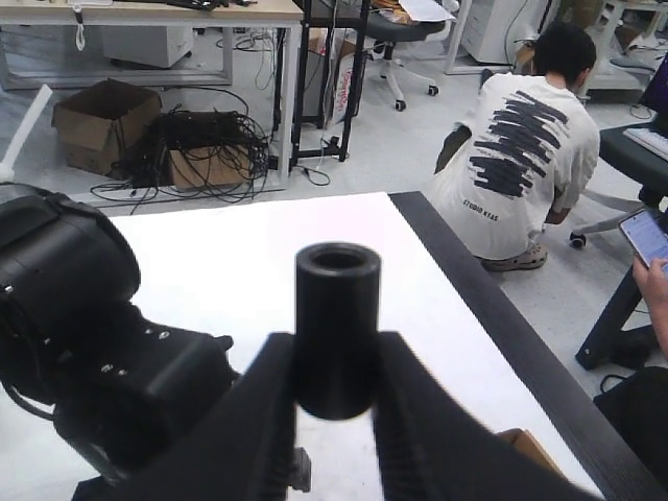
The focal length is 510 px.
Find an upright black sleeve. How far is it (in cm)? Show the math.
Position in the image: (336, 329)
Edge pixels: (333, 420), (339, 243)
Span in pixels = √((339 - 333)² + (420 - 243)²) = 177 px
True span ≈ 3.8 cm
Depth = focal length × true span / span in pixels = 510 × 3.8 / 177 = 10.9 cm
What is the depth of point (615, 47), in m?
3.46
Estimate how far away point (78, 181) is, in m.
2.08
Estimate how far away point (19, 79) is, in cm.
267.2
